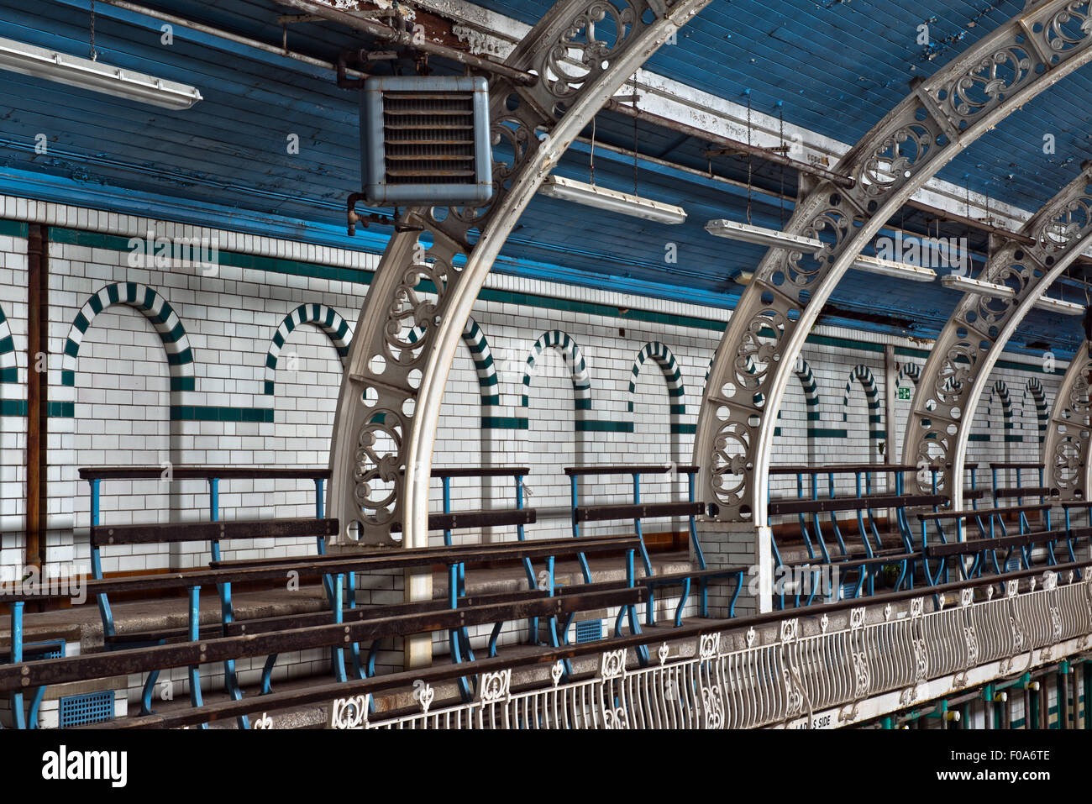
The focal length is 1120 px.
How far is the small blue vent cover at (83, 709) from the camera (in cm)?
678.9
